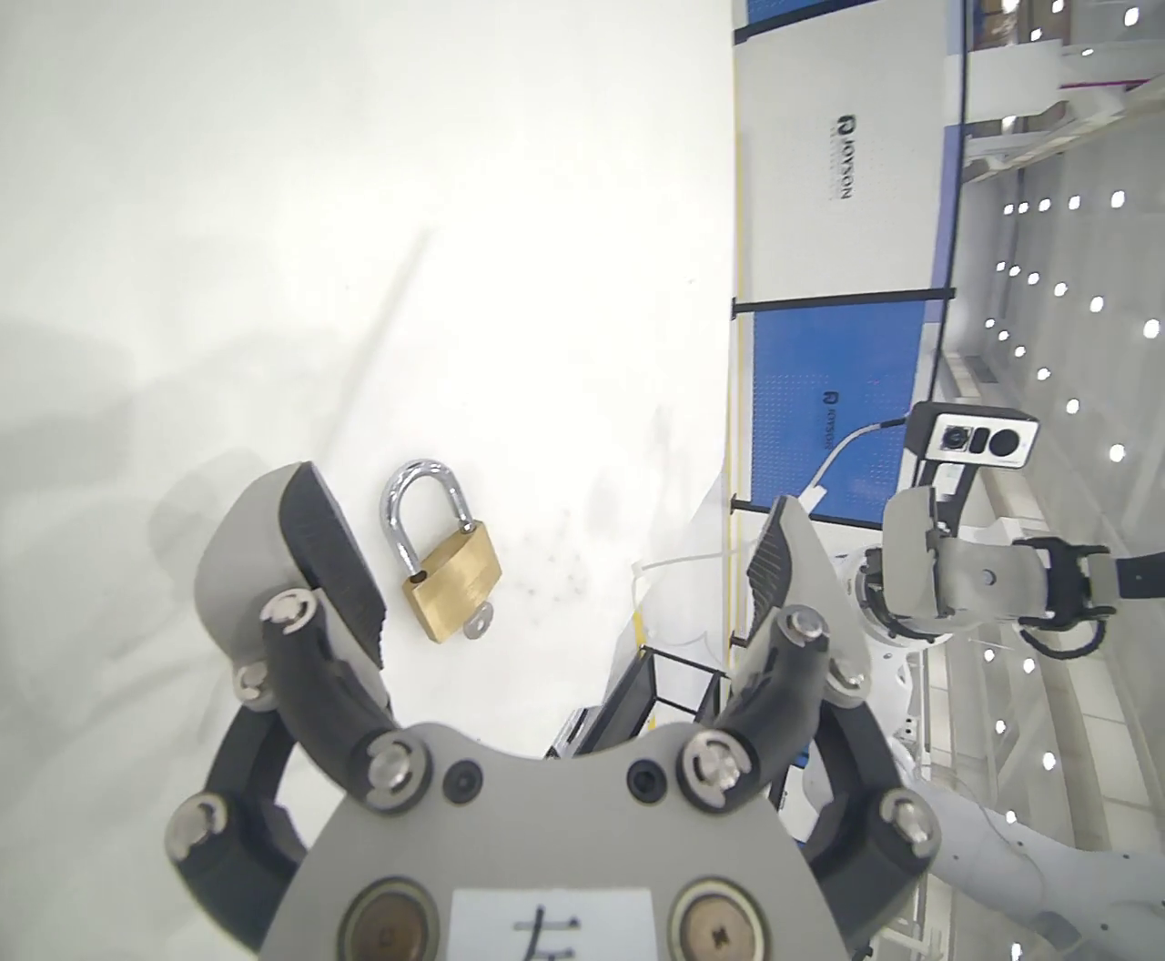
Q: Does the small brass padlock stretch wider than 3 in? Answer yes or no.
A: No.
Q: What depth does the camera see the small brass padlock at? Tell me briefly.
A: About 7.4 in.
Q: Tell me the distance between the small brass padlock at column 447, row 589 and the silver shackle at column 419, row 469. Tell me briefly.
A: Approximately 2.1 in.
Q: depth from camera for the silver shackle
Tell me briefly.
A: Maybe 6.8 in.
